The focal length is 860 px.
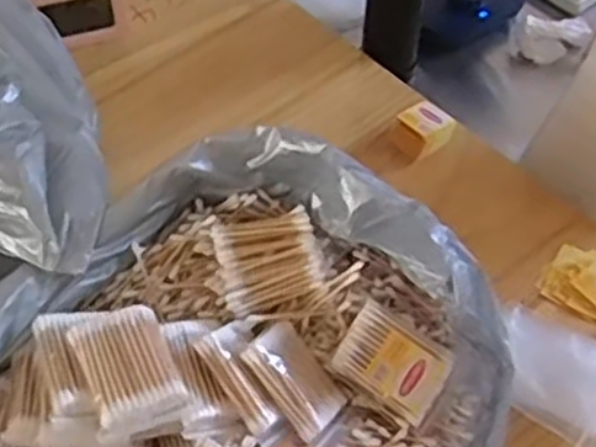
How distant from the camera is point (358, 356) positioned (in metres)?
0.599

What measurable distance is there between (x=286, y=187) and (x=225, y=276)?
95 millimetres

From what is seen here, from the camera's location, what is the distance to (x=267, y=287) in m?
0.608

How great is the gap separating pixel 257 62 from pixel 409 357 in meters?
0.464

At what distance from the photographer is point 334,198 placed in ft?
2.037

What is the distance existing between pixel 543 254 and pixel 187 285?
347 mm

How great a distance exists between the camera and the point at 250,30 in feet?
3.162

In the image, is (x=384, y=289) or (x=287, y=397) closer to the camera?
(x=287, y=397)

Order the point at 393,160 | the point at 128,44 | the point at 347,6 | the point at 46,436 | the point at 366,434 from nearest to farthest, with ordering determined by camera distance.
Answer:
1. the point at 46,436
2. the point at 366,434
3. the point at 393,160
4. the point at 128,44
5. the point at 347,6

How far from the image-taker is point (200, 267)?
0.641 metres

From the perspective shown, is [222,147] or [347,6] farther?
[347,6]

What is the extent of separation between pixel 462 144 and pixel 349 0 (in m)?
0.310

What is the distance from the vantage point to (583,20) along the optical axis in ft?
3.401

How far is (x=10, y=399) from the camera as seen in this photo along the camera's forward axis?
1.830 feet

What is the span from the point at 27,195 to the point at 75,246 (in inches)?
1.92

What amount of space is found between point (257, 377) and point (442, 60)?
587mm

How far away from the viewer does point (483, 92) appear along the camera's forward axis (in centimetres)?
116.0

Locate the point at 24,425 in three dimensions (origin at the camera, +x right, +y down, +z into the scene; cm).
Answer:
(-17.1, 12.6, 53.7)

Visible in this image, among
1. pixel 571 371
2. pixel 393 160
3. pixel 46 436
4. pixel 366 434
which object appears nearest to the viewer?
pixel 46 436

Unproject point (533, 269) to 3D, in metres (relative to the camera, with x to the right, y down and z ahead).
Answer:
(0.217, 0.042, 0.800)

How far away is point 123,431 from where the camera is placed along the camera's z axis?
52.6cm

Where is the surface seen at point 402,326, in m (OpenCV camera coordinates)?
(0.073, 0.073, 0.610)

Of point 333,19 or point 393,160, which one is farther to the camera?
point 333,19
